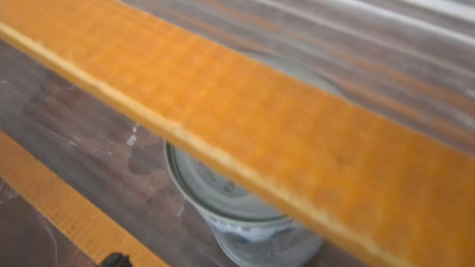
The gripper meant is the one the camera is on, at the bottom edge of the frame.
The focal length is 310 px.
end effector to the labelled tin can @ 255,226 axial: 11 millimeters
